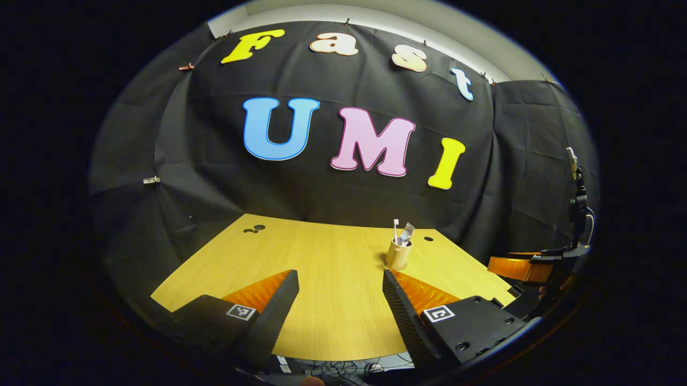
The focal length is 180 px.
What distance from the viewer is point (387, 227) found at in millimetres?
893

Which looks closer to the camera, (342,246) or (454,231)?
(342,246)

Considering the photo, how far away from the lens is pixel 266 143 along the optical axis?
649mm

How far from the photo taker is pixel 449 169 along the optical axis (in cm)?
76.6

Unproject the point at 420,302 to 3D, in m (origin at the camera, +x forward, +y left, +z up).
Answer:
(0.083, -0.050, -0.077)

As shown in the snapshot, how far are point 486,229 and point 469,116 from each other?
0.773 m

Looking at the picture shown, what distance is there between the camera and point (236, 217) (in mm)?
782

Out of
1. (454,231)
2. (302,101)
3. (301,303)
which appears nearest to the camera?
(301,303)

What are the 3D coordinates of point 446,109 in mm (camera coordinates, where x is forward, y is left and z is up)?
(637, -516, 498)

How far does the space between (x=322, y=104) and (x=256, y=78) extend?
35.7 centimetres

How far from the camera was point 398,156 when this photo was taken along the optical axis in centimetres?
73.3

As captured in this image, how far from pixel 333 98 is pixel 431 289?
757mm

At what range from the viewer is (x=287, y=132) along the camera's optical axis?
0.646 metres

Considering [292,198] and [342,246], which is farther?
[292,198]

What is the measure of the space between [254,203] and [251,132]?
0.392 metres

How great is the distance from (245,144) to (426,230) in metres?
1.076

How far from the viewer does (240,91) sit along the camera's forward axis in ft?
1.726

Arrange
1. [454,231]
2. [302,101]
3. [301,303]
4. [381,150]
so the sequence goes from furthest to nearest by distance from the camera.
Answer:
[454,231], [381,150], [302,101], [301,303]

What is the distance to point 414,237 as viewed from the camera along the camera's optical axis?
2.660 feet

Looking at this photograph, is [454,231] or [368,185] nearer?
[368,185]

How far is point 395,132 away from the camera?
686 mm

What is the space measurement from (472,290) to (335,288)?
446 millimetres

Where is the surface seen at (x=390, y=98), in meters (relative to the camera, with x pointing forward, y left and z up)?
(0.623, -0.210, 0.494)
